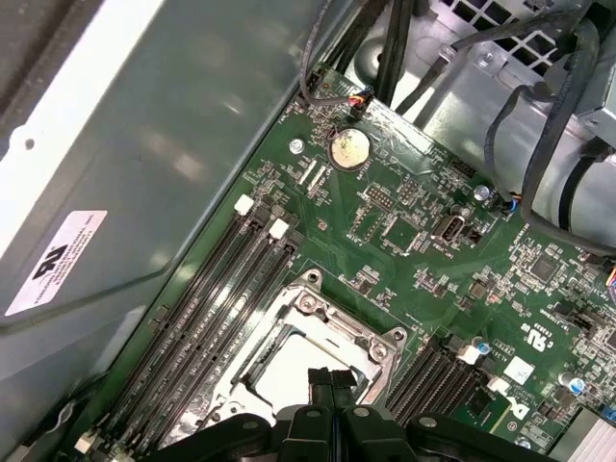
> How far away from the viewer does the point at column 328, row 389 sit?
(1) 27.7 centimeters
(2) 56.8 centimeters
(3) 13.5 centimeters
(3) 13.5 centimeters
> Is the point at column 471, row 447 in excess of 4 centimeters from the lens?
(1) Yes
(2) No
(1) Yes
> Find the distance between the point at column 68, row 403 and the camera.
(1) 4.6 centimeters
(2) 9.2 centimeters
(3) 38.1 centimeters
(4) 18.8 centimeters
(4) 18.8 centimeters
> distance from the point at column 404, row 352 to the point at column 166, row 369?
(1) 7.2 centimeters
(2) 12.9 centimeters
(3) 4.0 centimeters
(2) 12.9 centimeters
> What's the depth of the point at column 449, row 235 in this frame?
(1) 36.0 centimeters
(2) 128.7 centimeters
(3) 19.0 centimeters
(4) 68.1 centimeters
(3) 19.0 centimeters
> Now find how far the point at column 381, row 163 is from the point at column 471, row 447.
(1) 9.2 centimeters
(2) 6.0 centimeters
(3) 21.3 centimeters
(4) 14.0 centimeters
(4) 14.0 centimeters
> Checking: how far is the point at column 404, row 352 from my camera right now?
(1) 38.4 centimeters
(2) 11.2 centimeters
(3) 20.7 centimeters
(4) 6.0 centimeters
(3) 20.7 centimeters
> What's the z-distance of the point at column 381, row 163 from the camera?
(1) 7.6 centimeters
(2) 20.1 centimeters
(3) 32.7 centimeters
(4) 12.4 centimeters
(2) 20.1 centimeters
